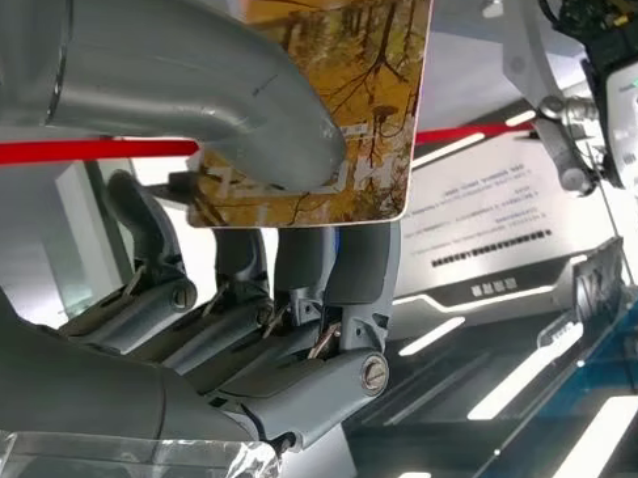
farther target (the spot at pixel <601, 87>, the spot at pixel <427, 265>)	the spot at pixel <427, 265>
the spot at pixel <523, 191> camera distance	691 cm
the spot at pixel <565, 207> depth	666 cm
